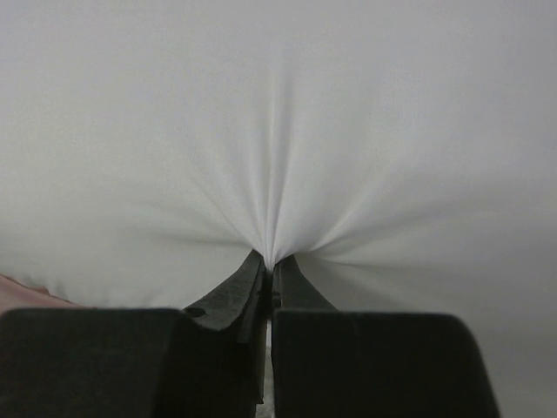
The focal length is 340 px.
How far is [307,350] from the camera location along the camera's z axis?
3.3 cm

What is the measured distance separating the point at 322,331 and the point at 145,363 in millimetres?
17

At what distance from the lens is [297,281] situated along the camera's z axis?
9.9 centimetres

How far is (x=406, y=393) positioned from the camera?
0.030m

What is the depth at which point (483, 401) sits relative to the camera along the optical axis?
31 mm

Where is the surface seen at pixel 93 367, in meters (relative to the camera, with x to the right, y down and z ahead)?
(-0.018, 0.015, 0.031)

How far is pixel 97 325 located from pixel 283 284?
0.065 meters

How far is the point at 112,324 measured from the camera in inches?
1.38

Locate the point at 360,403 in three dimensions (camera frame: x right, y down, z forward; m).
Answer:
(0.007, 0.017, 0.030)

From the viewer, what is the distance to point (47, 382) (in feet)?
0.100

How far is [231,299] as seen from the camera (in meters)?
0.085

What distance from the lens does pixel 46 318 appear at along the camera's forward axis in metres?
0.035

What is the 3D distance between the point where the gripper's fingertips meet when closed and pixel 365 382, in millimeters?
119

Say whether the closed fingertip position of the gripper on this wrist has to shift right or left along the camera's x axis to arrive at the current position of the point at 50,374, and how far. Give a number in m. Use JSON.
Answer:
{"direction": "left", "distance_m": 0.016}

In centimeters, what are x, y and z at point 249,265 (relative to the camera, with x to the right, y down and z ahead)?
(-1.2, 1.9, 11.2)

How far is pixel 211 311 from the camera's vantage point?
0.077m

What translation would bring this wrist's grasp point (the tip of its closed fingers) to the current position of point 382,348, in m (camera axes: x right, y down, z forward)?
(0.015, -0.005, -0.117)
